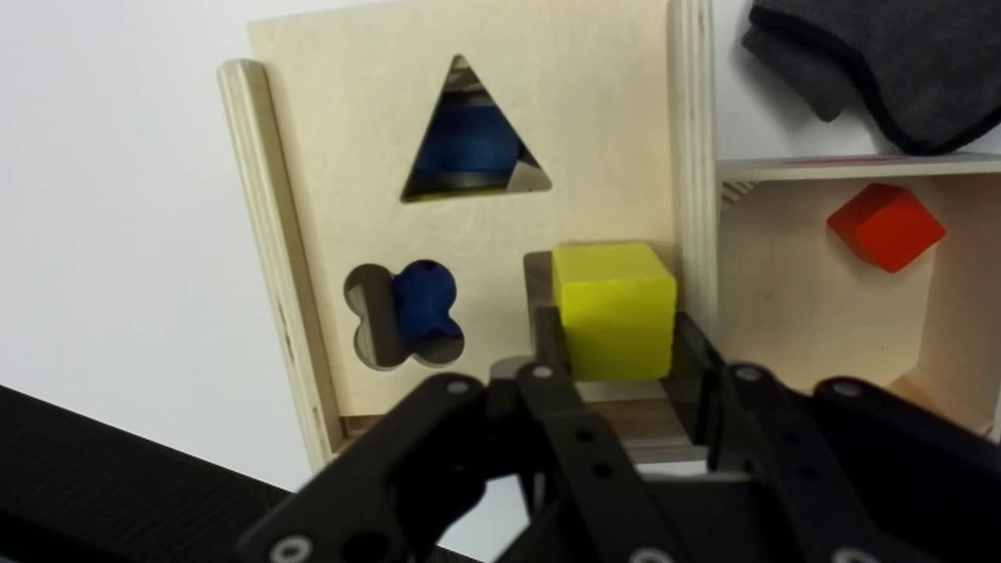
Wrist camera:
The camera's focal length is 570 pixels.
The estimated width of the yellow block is 3 centimetres.
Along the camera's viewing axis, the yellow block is 16 centimetres out.
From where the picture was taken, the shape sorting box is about 18 centimetres away.
